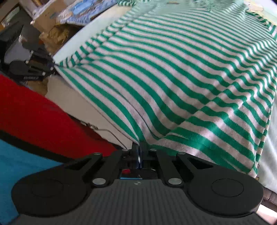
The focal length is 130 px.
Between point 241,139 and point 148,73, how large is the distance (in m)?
0.17

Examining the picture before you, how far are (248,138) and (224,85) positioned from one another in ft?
0.28

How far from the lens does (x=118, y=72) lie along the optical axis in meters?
0.23

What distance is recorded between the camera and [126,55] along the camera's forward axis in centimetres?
23.8

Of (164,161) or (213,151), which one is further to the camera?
(213,151)

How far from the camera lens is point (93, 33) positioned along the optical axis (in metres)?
0.34

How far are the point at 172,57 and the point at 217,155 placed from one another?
0.556 ft

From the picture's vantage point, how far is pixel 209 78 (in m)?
0.17

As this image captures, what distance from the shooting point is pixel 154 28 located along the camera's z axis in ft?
0.83

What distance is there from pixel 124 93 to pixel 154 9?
0.31 m

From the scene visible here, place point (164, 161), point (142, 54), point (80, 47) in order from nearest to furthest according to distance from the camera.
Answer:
point (164, 161) → point (142, 54) → point (80, 47)

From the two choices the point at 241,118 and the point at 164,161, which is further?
the point at 241,118

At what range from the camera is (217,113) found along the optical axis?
5.66 inches

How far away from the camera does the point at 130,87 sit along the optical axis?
0.21 metres

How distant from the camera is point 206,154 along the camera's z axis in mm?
135

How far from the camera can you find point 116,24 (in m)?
0.32

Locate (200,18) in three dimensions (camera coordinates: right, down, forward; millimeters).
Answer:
(155, -239, 230)

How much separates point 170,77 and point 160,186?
0.555 ft

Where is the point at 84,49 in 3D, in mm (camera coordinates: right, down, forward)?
(-150, -175, 301)

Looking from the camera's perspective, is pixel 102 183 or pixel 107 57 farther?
pixel 107 57

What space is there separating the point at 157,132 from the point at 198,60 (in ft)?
0.46

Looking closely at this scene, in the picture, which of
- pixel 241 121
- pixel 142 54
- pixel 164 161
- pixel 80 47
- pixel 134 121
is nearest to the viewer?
pixel 164 161

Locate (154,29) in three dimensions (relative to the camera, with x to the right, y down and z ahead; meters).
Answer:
(0.037, -0.193, 0.250)
